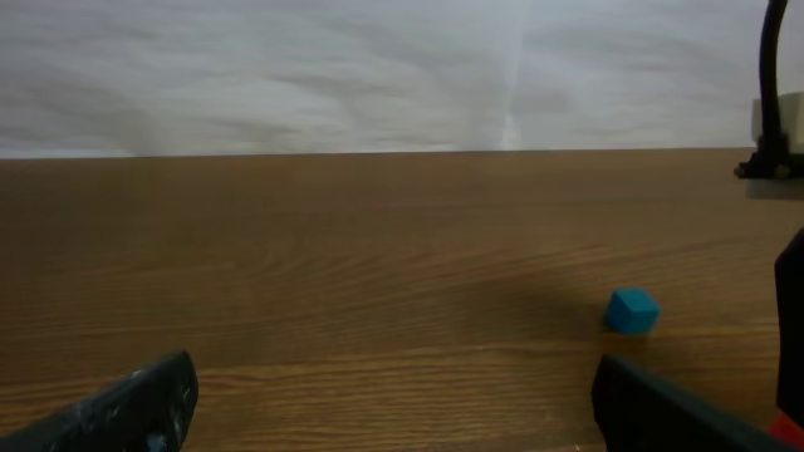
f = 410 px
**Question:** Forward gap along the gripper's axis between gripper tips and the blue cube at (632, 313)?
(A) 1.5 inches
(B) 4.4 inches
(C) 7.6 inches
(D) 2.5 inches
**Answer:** (C)

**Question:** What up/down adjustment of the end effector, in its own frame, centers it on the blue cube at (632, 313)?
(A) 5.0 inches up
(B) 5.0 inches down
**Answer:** (B)

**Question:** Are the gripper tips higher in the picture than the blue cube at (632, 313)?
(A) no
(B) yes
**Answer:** (A)

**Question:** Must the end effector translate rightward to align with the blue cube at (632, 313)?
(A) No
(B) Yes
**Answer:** (B)

